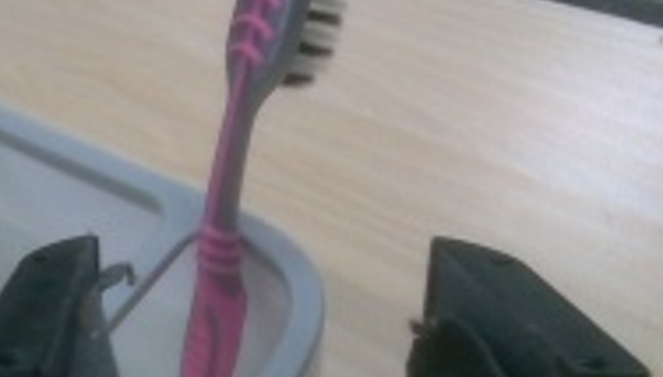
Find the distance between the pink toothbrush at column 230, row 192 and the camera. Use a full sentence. Relative to the camera, the pink toothbrush at column 230, row 192 sits at a depth of 14.1 centimeters.
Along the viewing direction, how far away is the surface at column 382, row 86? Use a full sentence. Looking through the camera, the surface at column 382, row 86 is about 35.7 centimeters away.
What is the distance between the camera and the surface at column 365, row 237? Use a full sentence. In camera coordinates, the surface at column 365, row 237 has a depth of 29.4 centimeters.
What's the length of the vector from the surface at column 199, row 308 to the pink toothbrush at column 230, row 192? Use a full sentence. The distance separating the surface at column 199, row 308 and the pink toothbrush at column 230, row 192 is roughly 2.4 centimeters.
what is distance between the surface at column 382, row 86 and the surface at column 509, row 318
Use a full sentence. The actual distance between the surface at column 382, row 86 and the surface at column 509, row 318 is close to 28.0 centimeters.
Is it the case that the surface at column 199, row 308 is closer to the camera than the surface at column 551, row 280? yep
